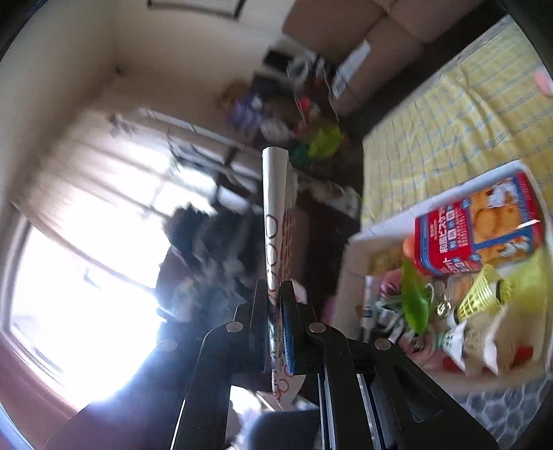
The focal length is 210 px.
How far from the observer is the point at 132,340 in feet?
4.130

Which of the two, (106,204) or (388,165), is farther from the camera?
(106,204)

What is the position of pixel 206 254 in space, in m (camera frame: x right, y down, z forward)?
(-0.317, 0.119, 0.997)

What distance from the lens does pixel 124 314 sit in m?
1.276

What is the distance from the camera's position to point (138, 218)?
1354 mm

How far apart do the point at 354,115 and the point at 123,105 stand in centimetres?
203.6

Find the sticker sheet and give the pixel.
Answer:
(275,222)

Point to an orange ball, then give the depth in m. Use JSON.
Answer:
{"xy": [410, 248], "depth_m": 0.245}

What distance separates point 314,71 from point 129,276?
6.041ft

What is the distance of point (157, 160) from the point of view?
4.620ft

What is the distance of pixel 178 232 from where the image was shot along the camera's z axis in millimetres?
993

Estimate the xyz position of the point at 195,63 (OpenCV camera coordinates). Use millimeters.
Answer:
(-708, -1553, 1441)

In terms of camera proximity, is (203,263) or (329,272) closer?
(329,272)

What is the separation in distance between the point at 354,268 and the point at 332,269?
1.938 ft

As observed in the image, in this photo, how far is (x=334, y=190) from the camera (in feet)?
3.762

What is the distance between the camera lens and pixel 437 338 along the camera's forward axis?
0.162 metres

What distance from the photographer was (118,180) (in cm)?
131.1

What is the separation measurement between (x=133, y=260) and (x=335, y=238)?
4.526 feet

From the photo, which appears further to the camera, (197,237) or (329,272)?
(197,237)
